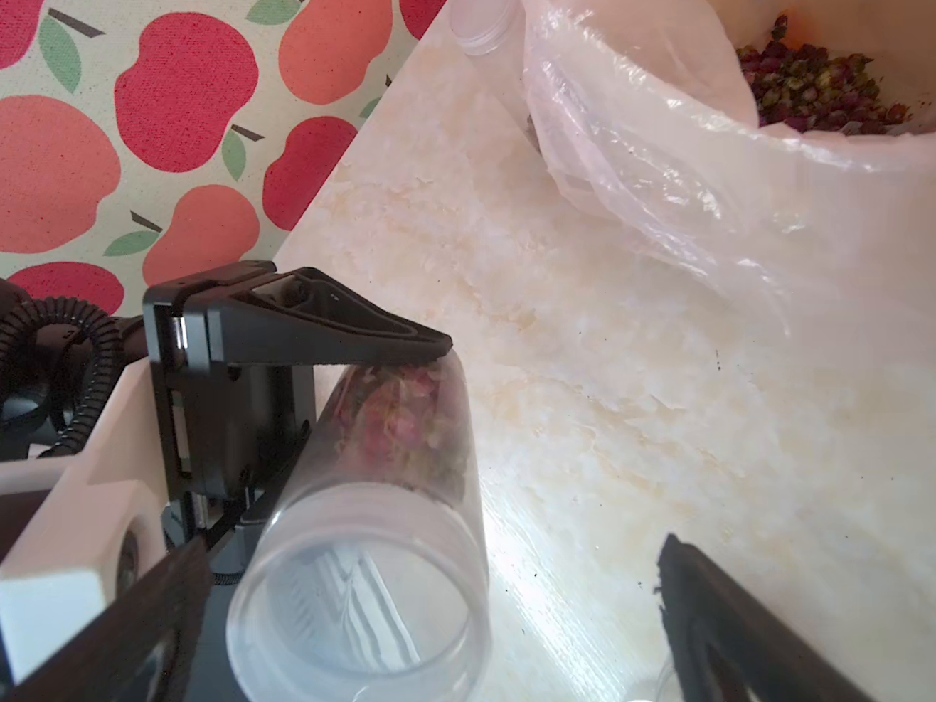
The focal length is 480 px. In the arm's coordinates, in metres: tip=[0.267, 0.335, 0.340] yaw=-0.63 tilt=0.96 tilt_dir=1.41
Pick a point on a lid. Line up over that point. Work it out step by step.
Lid: at (486, 6)
Going straight down, the gripper lands at: (450, 569)
Gap right in the image ≈ -0.049 m, after correcting for the viewing angle (in raw pixels, the point is right of the landing spot)
Gap up in the image ≈ 0.317 m
Image right, in the arm's axes = (cos(yaw), sin(yaw)) = (cos(-0.63), sin(-0.63)) = (0.808, -0.589)
Image up, in the arm's axes = (-sin(yaw), cos(yaw)) = (0.589, 0.808)
Move = gap right · image right + gap up · image up = -0.049 · (0.808, -0.589) + 0.317 · (0.589, 0.808) = (0.147, 0.285) m
Goal = tip + move = (0.267, 0.335) + (0.147, 0.285) = (0.414, 0.620) m
Length of the move = √(0.147² + 0.285²) = 0.321 m
Lined up to begin with (within 0.02 m)? 0.321 ≥ 0.02, so no
